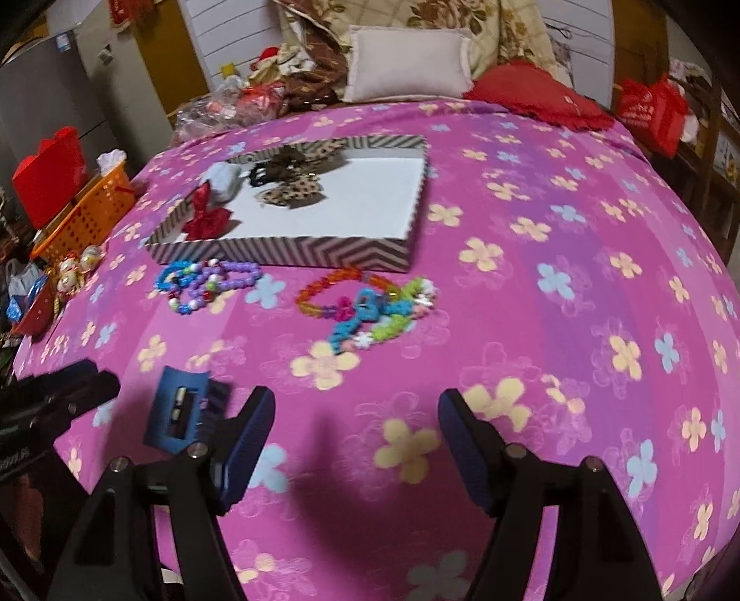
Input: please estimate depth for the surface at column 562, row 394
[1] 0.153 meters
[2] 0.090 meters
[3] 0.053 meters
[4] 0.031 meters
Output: 1
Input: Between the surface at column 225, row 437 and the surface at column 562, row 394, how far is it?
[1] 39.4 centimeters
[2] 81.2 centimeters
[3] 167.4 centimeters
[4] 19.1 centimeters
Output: 4
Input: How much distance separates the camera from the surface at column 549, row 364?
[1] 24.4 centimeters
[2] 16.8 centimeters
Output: 2
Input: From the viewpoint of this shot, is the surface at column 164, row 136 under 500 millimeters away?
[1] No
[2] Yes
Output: 1
